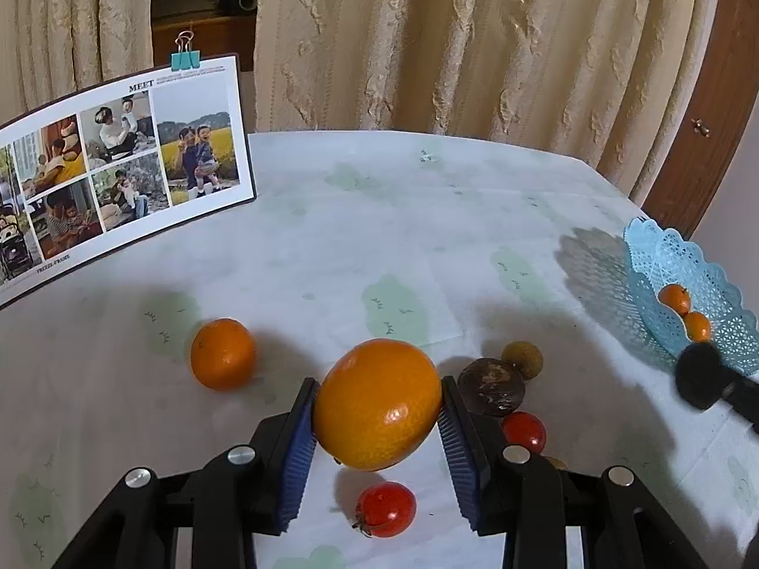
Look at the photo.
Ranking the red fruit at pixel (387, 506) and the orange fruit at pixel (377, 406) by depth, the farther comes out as the red fruit.
